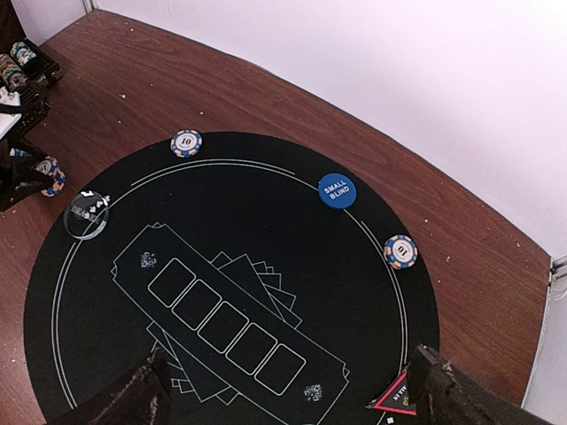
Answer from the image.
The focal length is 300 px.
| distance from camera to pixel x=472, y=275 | 0.345 m |
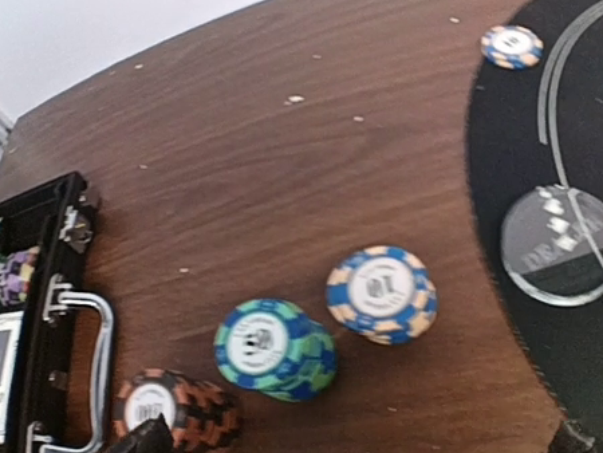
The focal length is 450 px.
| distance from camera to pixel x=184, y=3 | 0.423 m |
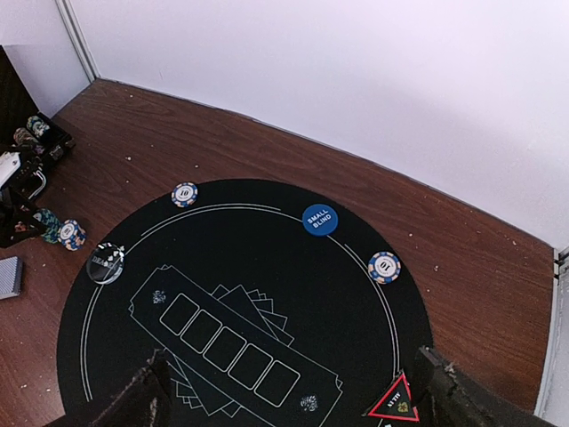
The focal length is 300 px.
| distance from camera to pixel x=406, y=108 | 0.376 m |
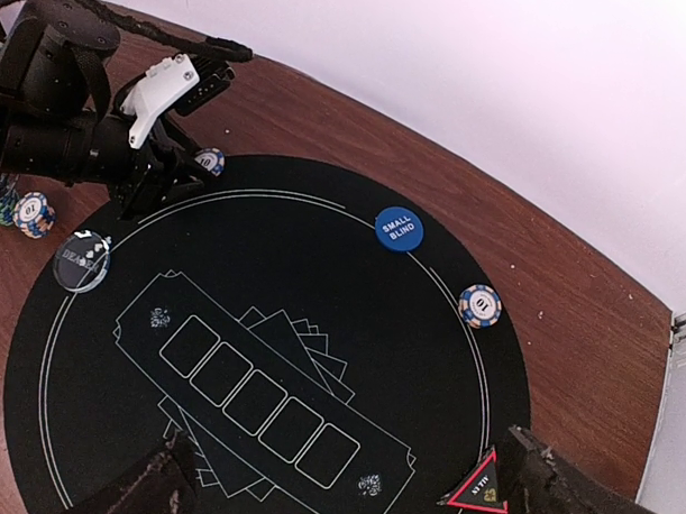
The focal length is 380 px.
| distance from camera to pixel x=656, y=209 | 0.325 m |
